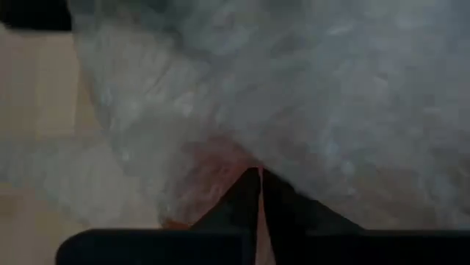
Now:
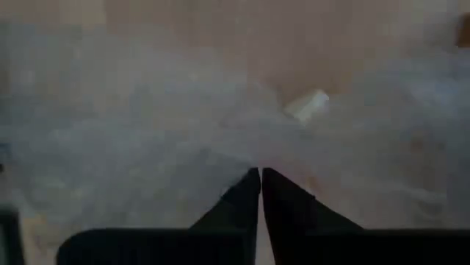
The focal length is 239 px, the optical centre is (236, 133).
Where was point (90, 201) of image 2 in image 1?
out of view
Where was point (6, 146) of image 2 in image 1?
out of view
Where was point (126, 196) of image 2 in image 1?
out of view
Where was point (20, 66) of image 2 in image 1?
out of view
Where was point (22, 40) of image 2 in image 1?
out of view
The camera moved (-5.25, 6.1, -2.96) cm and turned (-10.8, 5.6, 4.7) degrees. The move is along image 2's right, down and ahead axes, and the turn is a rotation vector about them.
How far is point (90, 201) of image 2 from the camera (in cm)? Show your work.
In image 1: out of view, so can't triangulate
Depth ~ 25.2 cm
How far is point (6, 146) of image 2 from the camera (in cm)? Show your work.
In image 1: out of view, so can't triangulate
Depth ~ 24.5 cm
